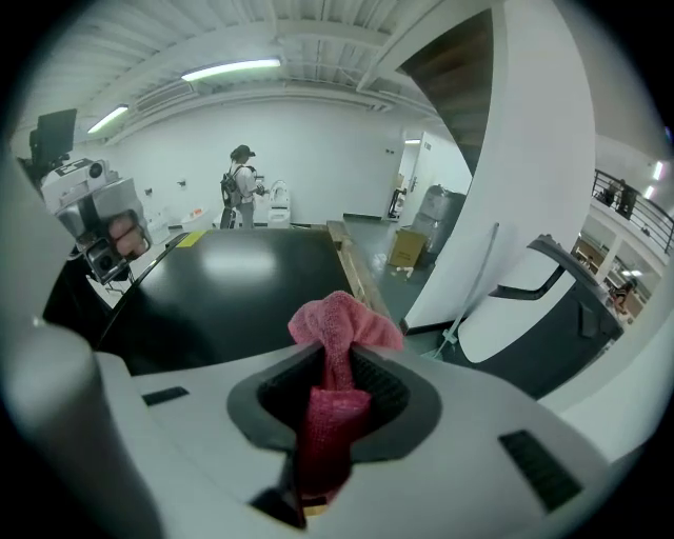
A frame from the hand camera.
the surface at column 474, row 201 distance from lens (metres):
0.7
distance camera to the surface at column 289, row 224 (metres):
3.0
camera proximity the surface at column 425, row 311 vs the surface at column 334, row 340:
surface at column 334, row 340
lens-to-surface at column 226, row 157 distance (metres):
2.3
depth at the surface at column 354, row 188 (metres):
3.2
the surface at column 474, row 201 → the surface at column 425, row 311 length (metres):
0.8
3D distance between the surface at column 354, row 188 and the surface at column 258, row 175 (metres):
2.0
